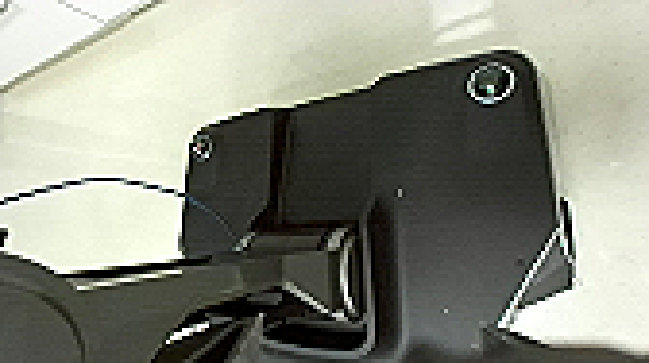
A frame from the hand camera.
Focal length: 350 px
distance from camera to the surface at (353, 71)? Roughly 0.873 m.
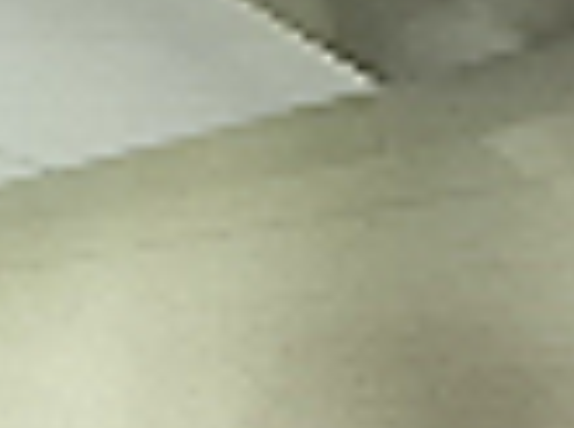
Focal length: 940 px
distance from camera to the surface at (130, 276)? Roughly 1.251 m.
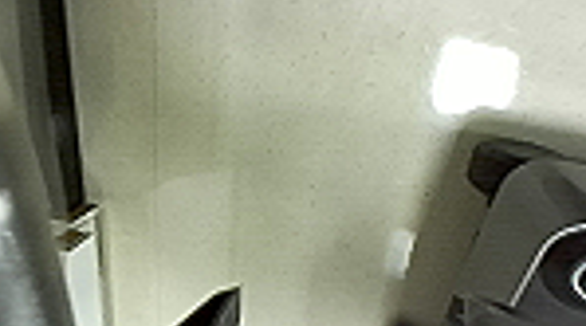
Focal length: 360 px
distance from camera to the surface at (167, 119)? Roughly 0.760 m.
